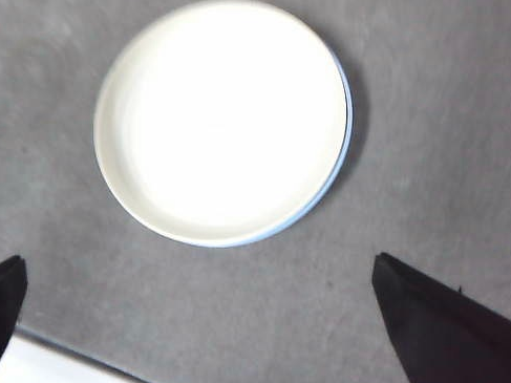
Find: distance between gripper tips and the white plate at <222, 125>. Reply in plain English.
Straight-line range from the fingertips to the white plate at <222, 125>: 285 mm.
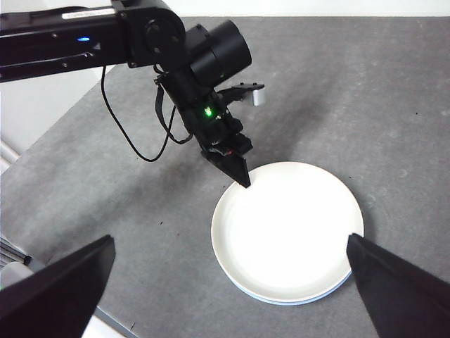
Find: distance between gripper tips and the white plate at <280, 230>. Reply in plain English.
Straight-line range from the fingertips to the white plate at <280, 230>: 352 mm.
